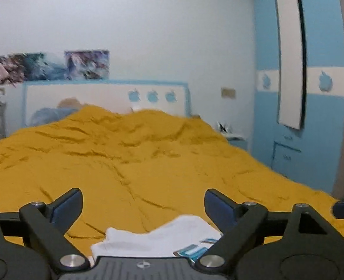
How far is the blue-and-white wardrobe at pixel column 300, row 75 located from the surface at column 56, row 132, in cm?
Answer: 193.3 cm
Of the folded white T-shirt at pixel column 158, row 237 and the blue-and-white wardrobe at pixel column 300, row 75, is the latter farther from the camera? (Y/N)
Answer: Y
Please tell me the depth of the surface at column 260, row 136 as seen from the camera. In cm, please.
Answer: 240.0 cm
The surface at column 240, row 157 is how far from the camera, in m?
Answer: 1.262 m
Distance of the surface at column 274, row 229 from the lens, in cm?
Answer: 9.3 cm
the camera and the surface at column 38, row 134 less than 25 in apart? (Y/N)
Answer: N
